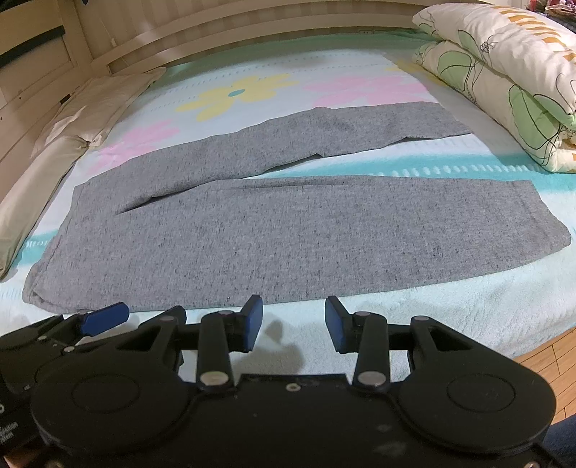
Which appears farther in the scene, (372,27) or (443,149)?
(372,27)

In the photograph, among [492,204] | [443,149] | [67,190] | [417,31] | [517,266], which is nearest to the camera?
[517,266]

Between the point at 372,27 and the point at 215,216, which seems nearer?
the point at 215,216

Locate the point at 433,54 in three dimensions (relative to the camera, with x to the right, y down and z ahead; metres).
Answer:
(0.422, -0.575, 0.581)

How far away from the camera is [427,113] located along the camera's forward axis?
1.592 ft

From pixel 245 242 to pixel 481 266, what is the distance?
0.981ft

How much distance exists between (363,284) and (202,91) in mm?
846

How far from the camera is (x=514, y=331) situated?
0.700ft

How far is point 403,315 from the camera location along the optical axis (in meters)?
0.252

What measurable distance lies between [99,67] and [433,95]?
1.502 metres

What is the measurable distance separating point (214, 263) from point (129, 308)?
0.135m

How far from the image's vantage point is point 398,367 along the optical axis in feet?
0.653

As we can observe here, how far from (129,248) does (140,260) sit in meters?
0.039

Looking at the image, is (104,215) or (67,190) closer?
(104,215)

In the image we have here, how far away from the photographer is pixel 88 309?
0.974 ft

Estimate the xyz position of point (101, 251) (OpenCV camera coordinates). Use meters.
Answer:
(-0.324, 0.011, 0.369)

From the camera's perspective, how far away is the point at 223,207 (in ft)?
1.302

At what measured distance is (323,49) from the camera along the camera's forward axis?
2.957 ft

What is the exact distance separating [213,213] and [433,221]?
30.9 cm

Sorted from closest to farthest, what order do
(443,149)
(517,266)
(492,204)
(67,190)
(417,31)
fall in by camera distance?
1. (517,266)
2. (492,204)
3. (443,149)
4. (67,190)
5. (417,31)

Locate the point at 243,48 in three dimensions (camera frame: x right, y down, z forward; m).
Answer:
(-0.247, -0.967, 1.049)

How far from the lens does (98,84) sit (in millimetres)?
865

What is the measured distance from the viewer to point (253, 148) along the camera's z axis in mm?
464
